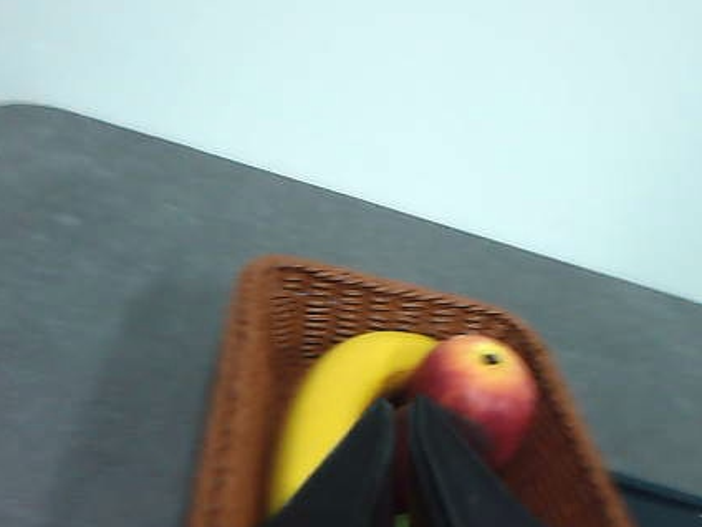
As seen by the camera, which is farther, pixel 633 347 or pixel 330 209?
pixel 330 209

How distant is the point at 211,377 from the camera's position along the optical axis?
0.44 metres

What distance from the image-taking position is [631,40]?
0.66 m

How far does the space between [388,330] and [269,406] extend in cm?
10.3

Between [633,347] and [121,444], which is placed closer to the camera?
[121,444]

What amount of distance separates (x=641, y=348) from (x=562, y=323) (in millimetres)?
76

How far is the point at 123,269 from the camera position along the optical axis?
514 mm

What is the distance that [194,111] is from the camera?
0.72 metres

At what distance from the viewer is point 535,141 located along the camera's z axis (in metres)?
0.72

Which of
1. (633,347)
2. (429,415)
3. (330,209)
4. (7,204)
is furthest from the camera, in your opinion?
(330,209)

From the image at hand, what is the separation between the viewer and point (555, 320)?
0.65 metres

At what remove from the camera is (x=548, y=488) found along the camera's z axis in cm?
37.8

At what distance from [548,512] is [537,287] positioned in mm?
358

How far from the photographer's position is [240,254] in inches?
22.97

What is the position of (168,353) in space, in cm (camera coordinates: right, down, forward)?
(-10.6, 5.2, 44.8)

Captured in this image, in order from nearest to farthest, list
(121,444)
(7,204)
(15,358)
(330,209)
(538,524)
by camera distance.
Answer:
(538,524)
(121,444)
(15,358)
(7,204)
(330,209)

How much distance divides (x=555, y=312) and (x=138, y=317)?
0.37 meters

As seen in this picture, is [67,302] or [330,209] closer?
[67,302]

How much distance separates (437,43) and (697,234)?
0.34 metres

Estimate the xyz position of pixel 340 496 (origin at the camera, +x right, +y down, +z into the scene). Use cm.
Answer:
(-0.1, 2.8, 9.1)

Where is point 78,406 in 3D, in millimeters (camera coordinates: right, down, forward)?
(-136, 71, 390)

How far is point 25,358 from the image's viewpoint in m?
0.41

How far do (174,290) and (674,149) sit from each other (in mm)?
496
